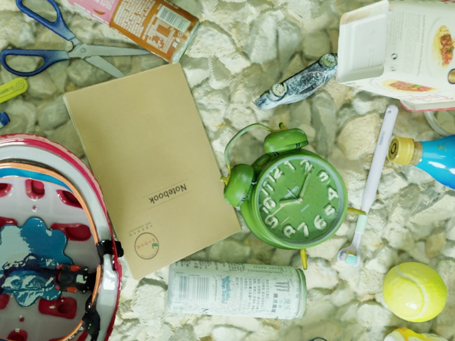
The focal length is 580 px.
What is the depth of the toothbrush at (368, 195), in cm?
65.7
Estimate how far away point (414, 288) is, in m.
0.603
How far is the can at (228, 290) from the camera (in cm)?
63.5
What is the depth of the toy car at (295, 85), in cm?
63.8
